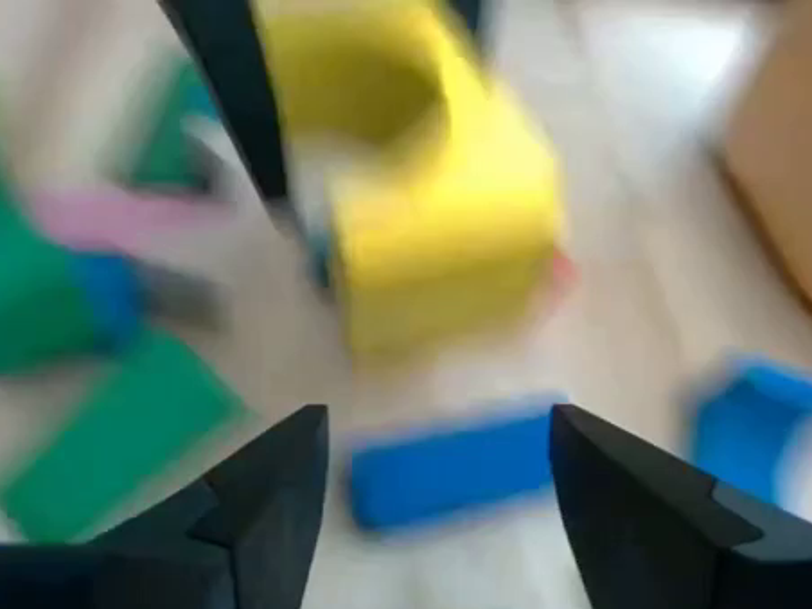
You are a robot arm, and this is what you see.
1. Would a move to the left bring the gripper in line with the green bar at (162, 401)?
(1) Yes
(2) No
(1)
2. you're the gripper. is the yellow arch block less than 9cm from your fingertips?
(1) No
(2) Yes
(2)
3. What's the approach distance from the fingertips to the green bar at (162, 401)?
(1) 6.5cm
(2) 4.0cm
(2)
